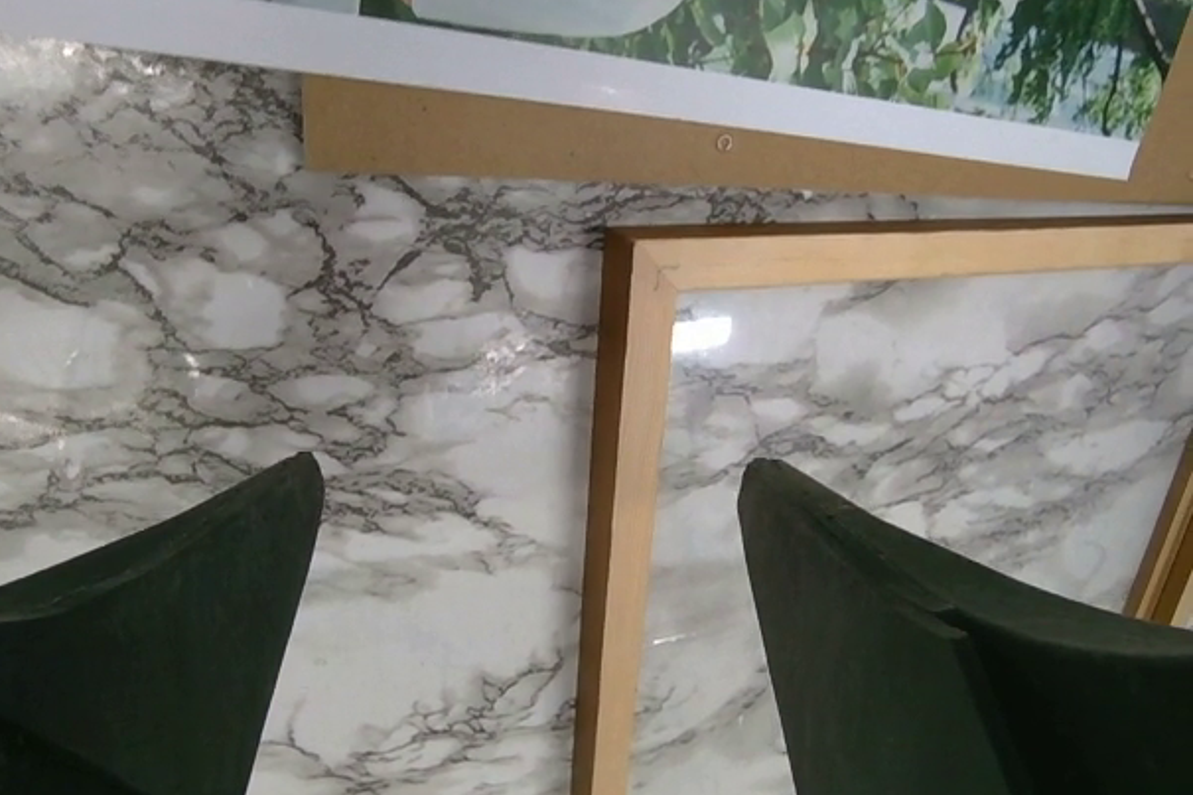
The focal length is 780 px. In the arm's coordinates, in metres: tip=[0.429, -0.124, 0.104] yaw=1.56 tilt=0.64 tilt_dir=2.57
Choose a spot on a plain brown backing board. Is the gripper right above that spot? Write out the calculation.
Plain brown backing board: pixel (361, 125)
Going straight down, the gripper lands at: (438, 354)
Gap right in the image ≈ -0.017 m
Gap up in the image ≈ 0.064 m
Image right, in the arm's axes = (cos(yaw), sin(yaw)) = (cos(1.56), sin(1.56)) = (0.011, 1.000)
Image up, in the arm's axes = (-sin(yaw), cos(yaw)) = (-1.000, 0.011)
Move = gap right × image right + gap up × image up = -0.017 × (0.011, 1.000) + 0.064 × (-1.000, 0.011) = (-0.064, -0.016) m
Target = tip + move = (0.429, -0.124) + (-0.064, -0.016) = (0.365, -0.140) m
Length of the move = √((-0.064)² + (-0.016)²) = 0.066 m
Lined up (within 0.02 m)? 0.066 ≥ 0.02, so no
